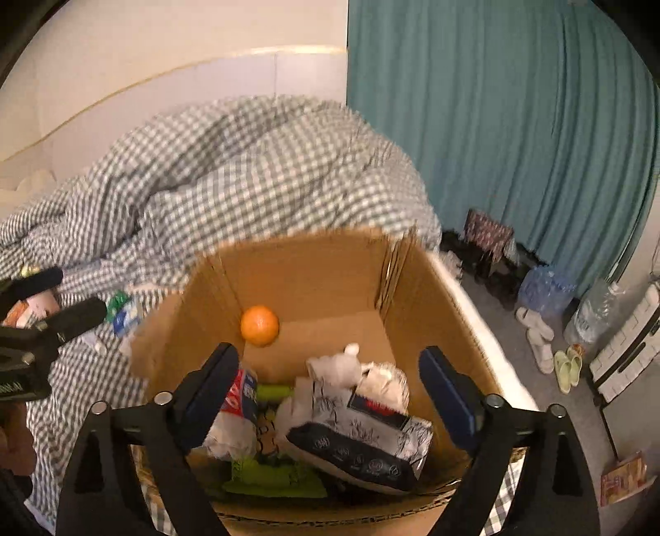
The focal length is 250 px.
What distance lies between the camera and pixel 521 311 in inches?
45.40

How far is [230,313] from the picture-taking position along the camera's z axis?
32.2 centimetres

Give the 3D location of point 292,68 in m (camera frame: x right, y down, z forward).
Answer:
(-0.170, -0.946, 0.863)

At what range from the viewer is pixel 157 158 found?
1.068 feet

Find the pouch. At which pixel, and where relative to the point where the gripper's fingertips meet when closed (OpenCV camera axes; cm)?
[359,441], offset (2.0, 8.6, 3.1)

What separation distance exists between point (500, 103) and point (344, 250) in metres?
1.63

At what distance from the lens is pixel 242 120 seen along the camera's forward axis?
1.251 feet

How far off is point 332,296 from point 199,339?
188mm

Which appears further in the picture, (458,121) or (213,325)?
(458,121)

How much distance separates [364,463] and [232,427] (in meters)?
0.11

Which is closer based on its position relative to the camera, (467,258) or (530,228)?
(467,258)

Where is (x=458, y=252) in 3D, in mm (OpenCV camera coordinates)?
(838, -158, 1508)

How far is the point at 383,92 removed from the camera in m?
1.01

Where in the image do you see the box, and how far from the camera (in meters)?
(417, 297), 0.269 meters

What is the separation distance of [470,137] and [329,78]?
2.974ft

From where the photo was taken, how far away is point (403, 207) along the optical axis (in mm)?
437

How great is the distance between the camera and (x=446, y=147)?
1.25 m

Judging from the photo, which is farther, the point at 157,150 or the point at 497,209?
the point at 497,209

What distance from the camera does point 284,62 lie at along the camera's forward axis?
83.7cm
